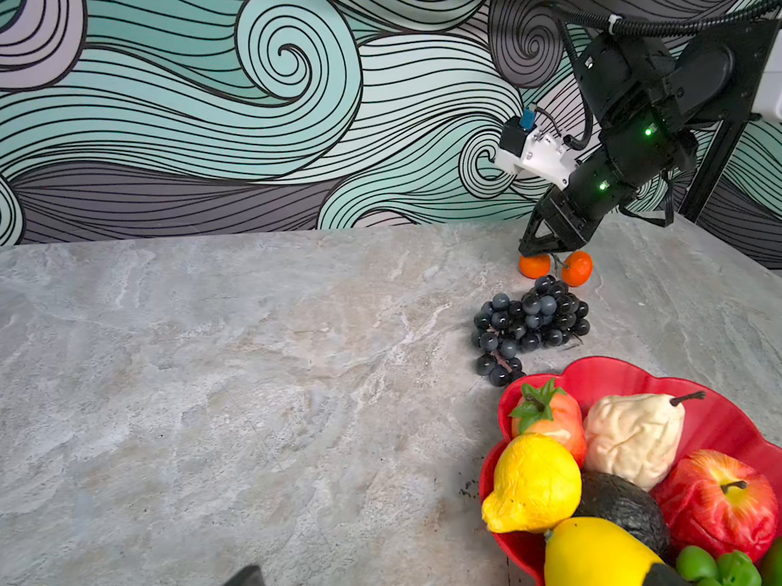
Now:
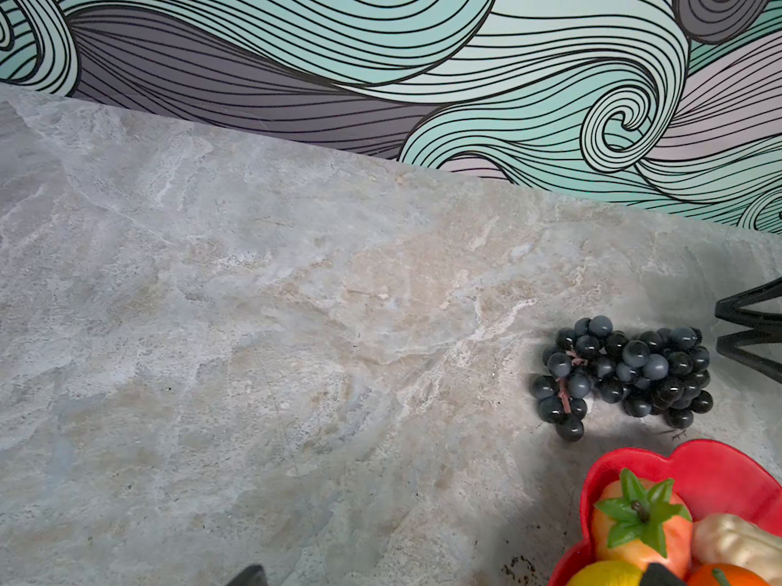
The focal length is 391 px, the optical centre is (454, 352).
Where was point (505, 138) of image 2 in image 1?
[400, 191]
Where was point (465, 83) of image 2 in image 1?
[356, 158]
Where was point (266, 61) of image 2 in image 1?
[186, 178]
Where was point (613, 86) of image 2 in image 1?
[473, 133]
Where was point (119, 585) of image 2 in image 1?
[154, 578]
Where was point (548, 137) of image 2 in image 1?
[434, 182]
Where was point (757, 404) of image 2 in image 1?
[641, 334]
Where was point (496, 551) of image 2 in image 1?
[452, 481]
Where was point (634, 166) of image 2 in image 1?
[510, 188]
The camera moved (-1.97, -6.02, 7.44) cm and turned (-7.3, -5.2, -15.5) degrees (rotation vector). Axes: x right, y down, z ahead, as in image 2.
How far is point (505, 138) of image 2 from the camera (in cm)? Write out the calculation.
Same point in image 1: (400, 191)
Lens distortion: small, but non-square pixels can throw off triangulation
Depth by eye ≈ 49.8 cm
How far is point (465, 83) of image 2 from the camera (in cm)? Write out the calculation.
Same point in image 1: (356, 158)
Lens distortion: small, but non-square pixels can throw off triangulation
Depth by eye ≈ 44.8 cm
